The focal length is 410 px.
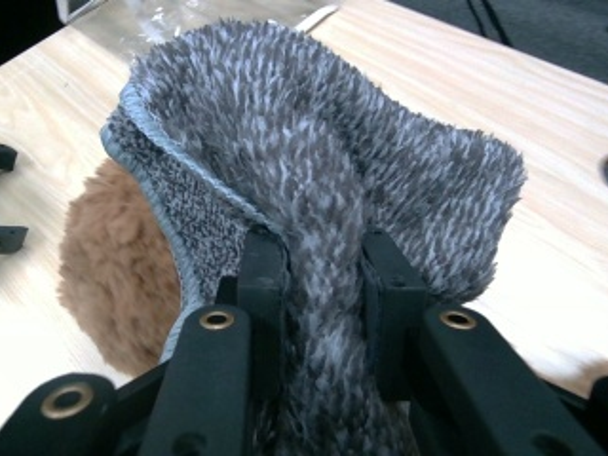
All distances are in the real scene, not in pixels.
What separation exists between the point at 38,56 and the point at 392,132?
46.3 centimetres

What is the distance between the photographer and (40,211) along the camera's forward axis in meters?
0.322

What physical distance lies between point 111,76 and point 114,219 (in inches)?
11.86

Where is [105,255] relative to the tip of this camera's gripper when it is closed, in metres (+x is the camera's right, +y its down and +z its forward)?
(-0.084, 0.003, 0.053)

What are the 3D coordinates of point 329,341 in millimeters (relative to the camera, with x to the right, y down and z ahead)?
(5, 23, 85)

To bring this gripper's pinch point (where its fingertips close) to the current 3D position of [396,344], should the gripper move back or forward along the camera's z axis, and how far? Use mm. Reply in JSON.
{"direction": "back", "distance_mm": 32}

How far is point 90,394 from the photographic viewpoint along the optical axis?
0.191ft

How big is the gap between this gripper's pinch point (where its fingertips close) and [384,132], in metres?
0.043

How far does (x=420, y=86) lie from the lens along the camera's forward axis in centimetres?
37.8

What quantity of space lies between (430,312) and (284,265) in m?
0.031

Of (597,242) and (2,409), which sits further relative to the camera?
(597,242)

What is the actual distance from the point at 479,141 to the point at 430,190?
0.070ft

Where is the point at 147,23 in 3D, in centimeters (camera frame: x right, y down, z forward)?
(-17.4, -22.6, 44.4)

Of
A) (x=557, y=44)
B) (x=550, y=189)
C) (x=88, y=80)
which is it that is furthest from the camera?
(x=557, y=44)

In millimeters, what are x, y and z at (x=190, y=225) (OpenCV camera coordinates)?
(-31, -1, 110)

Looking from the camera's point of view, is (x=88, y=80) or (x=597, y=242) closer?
(x=597, y=242)

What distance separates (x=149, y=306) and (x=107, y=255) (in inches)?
1.11

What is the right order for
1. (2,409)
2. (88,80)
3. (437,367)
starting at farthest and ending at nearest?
(88,80), (2,409), (437,367)

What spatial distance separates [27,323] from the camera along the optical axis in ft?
0.897

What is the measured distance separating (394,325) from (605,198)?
1.015ft

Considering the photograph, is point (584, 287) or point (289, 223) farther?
point (584, 287)

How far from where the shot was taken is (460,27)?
141.2cm

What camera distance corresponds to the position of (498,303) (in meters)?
0.273

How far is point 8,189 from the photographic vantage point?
1.097ft

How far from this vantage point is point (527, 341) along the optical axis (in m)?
0.261

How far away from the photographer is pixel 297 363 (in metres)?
0.084

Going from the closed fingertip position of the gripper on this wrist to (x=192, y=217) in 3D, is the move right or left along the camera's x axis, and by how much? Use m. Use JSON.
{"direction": "left", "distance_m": 0.032}
